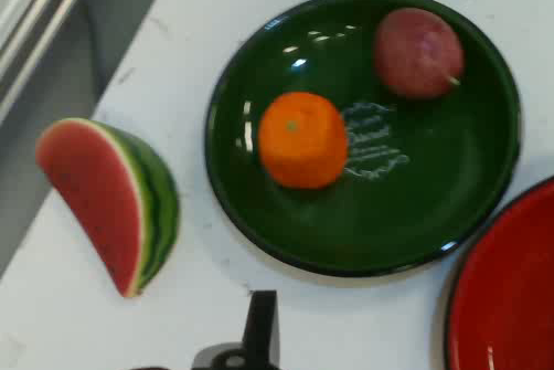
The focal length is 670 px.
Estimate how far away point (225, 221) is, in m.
0.49
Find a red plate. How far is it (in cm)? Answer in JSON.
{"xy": [521, 313], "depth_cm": 42.7}
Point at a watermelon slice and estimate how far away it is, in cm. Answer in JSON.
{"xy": [112, 203], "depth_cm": 47.1}
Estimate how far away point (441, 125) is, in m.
0.49
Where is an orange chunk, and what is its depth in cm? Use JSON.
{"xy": [302, 138], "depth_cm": 45.1}
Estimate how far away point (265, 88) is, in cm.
52.0
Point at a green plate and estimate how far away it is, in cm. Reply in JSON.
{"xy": [389, 224], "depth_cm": 46.7}
